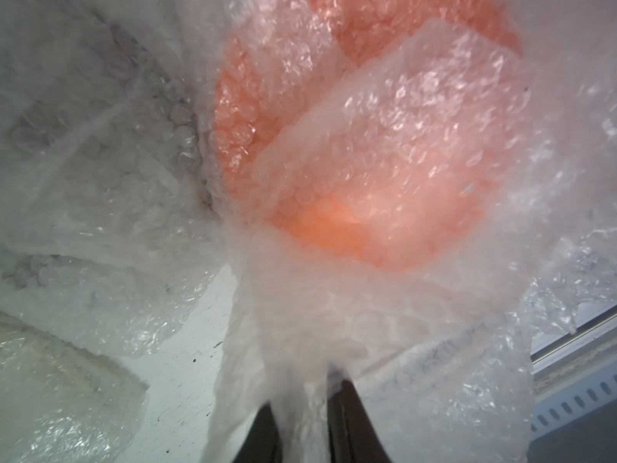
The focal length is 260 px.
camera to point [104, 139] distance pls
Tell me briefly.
116 mm, roughly.

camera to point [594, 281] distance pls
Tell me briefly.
171 mm, roughly.

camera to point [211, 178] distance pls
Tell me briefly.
131 mm, roughly.

